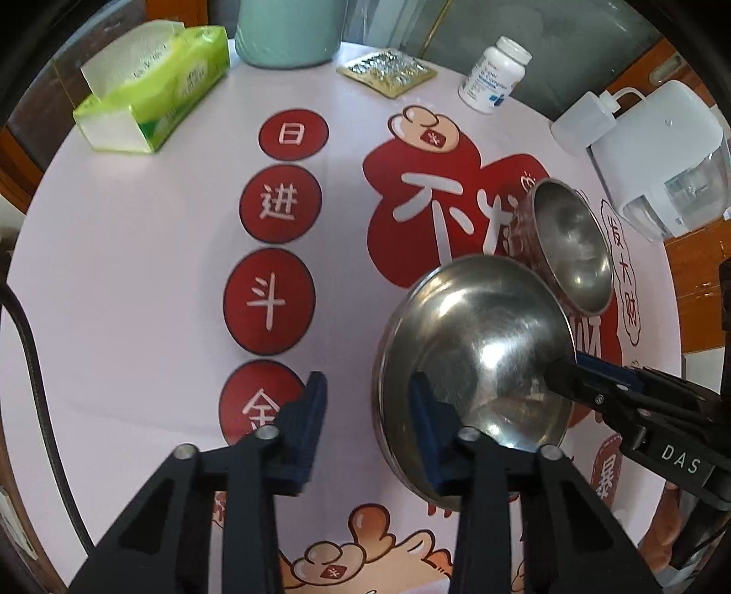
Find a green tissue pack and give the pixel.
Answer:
[155, 87]

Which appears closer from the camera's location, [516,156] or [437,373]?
[437,373]

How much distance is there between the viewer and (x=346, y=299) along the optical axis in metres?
0.170

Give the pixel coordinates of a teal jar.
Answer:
(287,32)

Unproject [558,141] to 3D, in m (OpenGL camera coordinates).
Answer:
(0.290, 0.250, -0.285)

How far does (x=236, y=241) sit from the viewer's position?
6.30 inches

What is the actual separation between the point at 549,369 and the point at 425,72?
1.093ft

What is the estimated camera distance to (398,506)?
5.94 inches

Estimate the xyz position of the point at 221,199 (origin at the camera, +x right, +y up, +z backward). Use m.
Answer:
(-0.096, 0.074, -0.162)

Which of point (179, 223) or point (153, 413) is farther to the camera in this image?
point (179, 223)

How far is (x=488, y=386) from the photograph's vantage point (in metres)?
0.135

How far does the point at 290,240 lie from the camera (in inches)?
6.63

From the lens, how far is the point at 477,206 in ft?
0.691

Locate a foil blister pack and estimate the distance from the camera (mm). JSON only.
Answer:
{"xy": [389, 71], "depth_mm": 221}

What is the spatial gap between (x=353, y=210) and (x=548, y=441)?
189 millimetres

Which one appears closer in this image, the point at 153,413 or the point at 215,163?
the point at 153,413

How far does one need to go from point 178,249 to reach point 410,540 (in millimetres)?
252

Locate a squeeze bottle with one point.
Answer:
[580, 123]

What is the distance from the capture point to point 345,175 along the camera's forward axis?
0.187 meters

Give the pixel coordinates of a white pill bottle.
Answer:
(494, 76)

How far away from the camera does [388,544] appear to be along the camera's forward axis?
5.64 inches

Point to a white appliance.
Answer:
(658, 151)

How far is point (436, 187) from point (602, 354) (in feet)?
0.836
